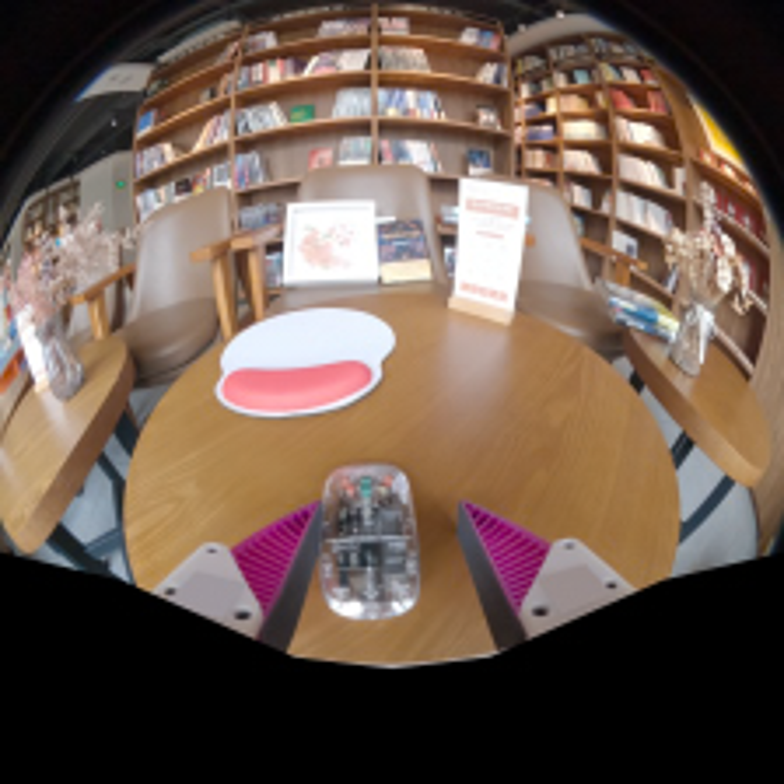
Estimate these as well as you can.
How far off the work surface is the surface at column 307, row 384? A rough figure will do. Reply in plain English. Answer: It's 18 mm up.
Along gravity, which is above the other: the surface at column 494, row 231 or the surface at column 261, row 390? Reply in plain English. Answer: The surface at column 494, row 231 is higher.
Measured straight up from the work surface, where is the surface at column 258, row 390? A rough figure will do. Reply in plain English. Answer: It's 18 mm up.
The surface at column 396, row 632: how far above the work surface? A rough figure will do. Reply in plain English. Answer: Its height is 0 mm.
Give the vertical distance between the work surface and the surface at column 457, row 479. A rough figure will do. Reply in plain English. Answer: It's 0 mm up.
